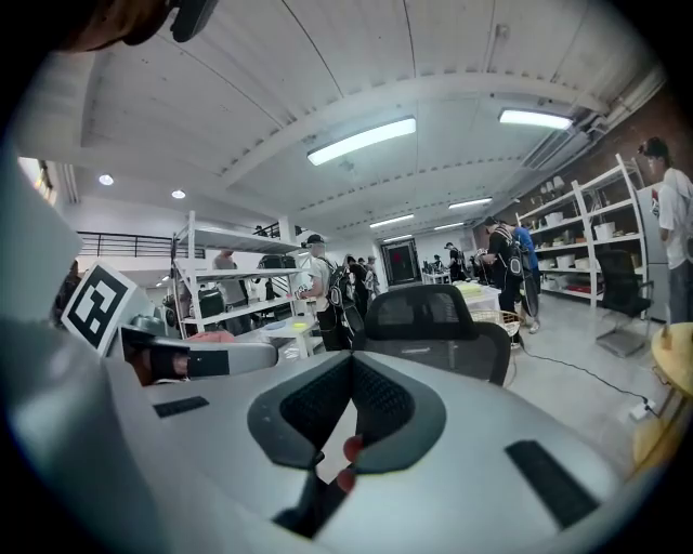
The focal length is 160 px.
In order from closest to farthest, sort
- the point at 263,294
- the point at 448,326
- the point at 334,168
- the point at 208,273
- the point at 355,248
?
1. the point at 448,326
2. the point at 208,273
3. the point at 334,168
4. the point at 263,294
5. the point at 355,248

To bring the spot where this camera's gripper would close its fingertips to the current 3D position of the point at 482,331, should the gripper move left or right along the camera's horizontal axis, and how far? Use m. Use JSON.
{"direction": "right", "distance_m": 0.389}

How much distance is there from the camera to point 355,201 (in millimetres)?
3477

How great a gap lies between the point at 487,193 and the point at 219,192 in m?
6.200

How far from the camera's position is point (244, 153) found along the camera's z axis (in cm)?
159.9

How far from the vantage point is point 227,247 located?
1.953 m

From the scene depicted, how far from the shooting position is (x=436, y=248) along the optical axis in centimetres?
563.7

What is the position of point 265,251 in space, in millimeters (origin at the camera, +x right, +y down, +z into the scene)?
(-1502, -353, 2688)

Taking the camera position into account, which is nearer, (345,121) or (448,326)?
(448,326)

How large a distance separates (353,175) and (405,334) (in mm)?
2421

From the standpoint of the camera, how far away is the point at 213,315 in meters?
1.266

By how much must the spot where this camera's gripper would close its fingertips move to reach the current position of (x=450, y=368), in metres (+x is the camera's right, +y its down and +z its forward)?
(0.321, 0.252, 0.314)

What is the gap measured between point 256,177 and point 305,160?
0.858 m

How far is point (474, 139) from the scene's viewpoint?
1.728 m

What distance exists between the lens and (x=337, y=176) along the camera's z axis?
8.661 feet

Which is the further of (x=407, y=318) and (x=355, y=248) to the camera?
(x=355, y=248)

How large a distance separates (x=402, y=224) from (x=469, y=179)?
2.824 m

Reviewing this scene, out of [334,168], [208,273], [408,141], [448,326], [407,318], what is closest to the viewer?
[448,326]

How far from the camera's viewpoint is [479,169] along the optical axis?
251.0 centimetres

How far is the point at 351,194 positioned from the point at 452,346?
344.1cm

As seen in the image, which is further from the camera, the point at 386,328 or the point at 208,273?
the point at 208,273

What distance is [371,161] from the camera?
7.682 feet

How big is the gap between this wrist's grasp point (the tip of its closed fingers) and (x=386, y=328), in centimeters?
47.7

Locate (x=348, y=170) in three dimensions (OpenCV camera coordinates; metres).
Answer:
(-0.034, -1.298, 1.900)

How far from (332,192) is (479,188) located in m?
3.781

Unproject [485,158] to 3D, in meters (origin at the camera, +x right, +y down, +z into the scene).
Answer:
(2.557, -2.147, 2.185)

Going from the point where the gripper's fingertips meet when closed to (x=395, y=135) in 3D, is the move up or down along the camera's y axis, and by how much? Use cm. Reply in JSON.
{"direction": "up", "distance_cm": 146.6}
